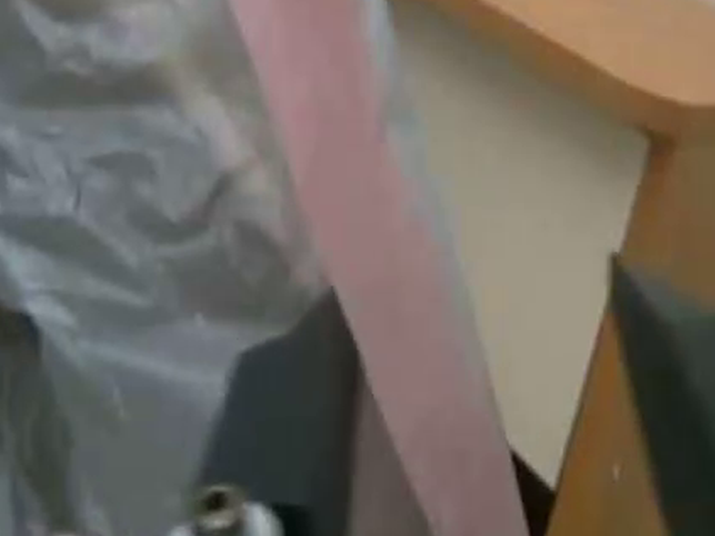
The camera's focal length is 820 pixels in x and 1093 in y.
How far off is the spot at column 526, row 119 from whoever took this picture?
A) 0.283 m
B) 0.400 m
Answer: B
How far off is the spot at column 599, row 413 from whoever took this picture?
A) 0.634 m
B) 0.244 m
C) 0.151 m
D) 0.393 m
Answer: D
How far off is the spot at column 698, row 273 from whoever took this picture?
A) 0.280 m
B) 0.587 m
C) 0.405 m
Answer: C
How far off is the spot at column 534, row 48 from whoever took this picture?
A) 0.377 m
B) 0.602 m
Answer: A
